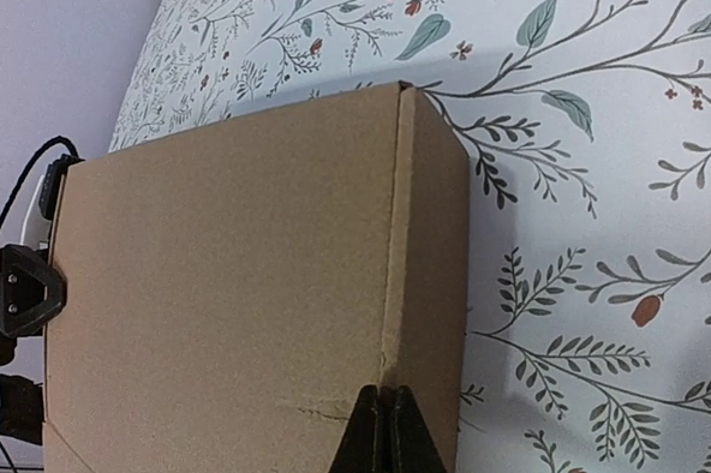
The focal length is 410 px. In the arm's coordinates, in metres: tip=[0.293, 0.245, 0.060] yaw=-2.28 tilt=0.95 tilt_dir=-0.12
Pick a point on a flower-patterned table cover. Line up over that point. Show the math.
Flower-patterned table cover: at (584, 40)
Going straight down, the gripper lands at: (385, 401)
Offset right in the picture ≈ 0.058 m
Offset up in the picture ≈ 0.122 m
Picture right, in the arm's axes = (cos(yaw), sin(yaw)) = (cos(-2.28), sin(-2.28)) = (-0.651, -0.759)
Picture up, in the arm's axes = (-sin(yaw), cos(yaw)) = (0.759, -0.651)
Move = offset right · picture right + offset up · picture up = 0.058 · (-0.651, -0.759) + 0.122 · (0.759, -0.651) = (0.055, -0.123) m
New position = tip + move = (0.293, 0.245) + (0.055, -0.123) = (0.348, 0.122) m
Distance to move = √(0.055² + (-0.123)²) = 0.135 m
Already lined up (within 0.02 m)? 0.135 ≥ 0.02, so no
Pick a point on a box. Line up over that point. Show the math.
Box: at (261, 265)
Going straight down, the gripper lands at: (385, 401)
Offset right in the picture ≈ -0.047 m
Offset up in the picture ≈ 0.039 m
Picture right, in the arm's axes = (cos(yaw), sin(yaw)) = (cos(-2.28), sin(-2.28)) = (-0.651, -0.759)
Picture up, in the arm's axes = (-sin(yaw), cos(yaw)) = (0.759, -0.651)
Move = offset right · picture right + offset up · picture up = -0.047 · (-0.651, -0.759) + 0.039 · (0.759, -0.651) = (0.060, 0.010) m
New position = tip + move = (0.293, 0.245) + (0.060, 0.010) = (0.353, 0.255) m
Distance to move = √(0.060² + 0.010²) = 0.061 m
Already lined up (within 0.02 m)? 0.061 ≥ 0.02, so no
